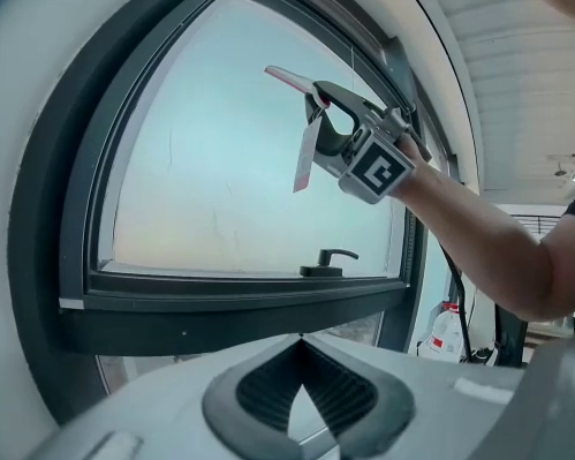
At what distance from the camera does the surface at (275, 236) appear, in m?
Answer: Roughly 0.330 meters.
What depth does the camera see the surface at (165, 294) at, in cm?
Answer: Roughly 17.9 centimeters.
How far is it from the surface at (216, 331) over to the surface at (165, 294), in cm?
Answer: Roughly 8.2 centimeters.
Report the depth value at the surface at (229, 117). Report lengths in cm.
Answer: Roughly 28.8 centimeters.
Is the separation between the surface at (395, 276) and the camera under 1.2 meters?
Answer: Yes.
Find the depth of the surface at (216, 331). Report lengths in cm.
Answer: Roughly 20.3 centimeters.
